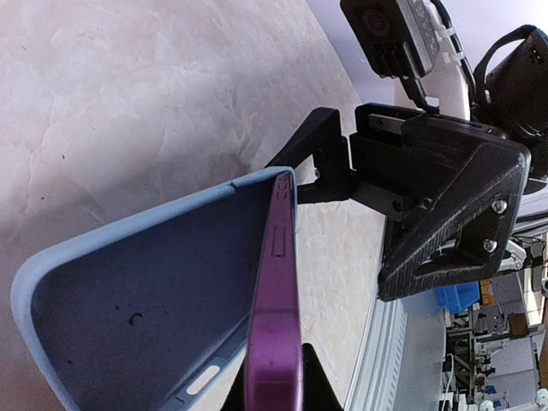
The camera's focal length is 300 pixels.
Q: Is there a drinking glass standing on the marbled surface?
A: No, there is no drinking glass on the marbled surface.
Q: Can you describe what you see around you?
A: A shiny purple, phone-like object is held at the bottom of the view, over a light blue case lying on a pale marbled surface. A black robotic gripper on another arm reaches in from the right and is at the corner of the case. Farther back on the right there is a cluttered room with shelves and a blue bin-like object.
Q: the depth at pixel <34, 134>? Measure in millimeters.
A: roughly 89mm
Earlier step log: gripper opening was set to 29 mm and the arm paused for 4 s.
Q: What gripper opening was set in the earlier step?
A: 29 mm.
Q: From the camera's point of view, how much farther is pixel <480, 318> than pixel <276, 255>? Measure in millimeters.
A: roughly 2946mm
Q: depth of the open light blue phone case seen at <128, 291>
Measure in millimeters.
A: roughly 98mm
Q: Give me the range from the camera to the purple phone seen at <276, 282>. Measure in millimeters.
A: roughly 69mm
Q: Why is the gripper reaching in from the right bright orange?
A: It isn't orange; it's black.
